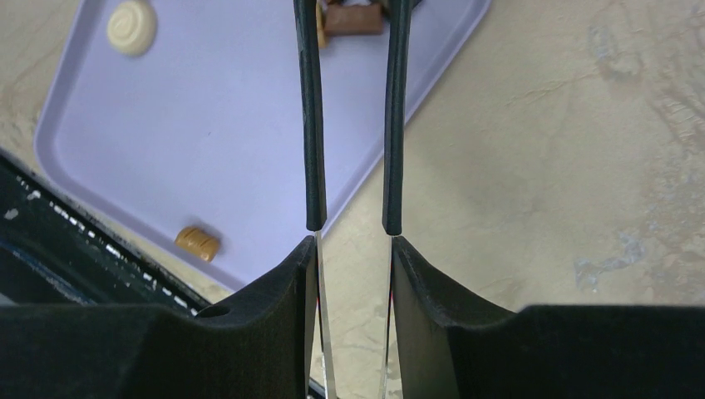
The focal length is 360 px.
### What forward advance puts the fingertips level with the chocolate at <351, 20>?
Roughly 14.6 centimetres.

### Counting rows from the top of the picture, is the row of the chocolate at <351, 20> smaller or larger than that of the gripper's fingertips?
Smaller.

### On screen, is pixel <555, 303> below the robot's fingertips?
Yes.

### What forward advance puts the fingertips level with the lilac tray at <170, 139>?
Roughly 12.7 centimetres.

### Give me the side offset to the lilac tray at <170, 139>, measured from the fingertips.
14.1 centimetres to the left.

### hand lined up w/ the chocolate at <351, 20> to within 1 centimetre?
No.

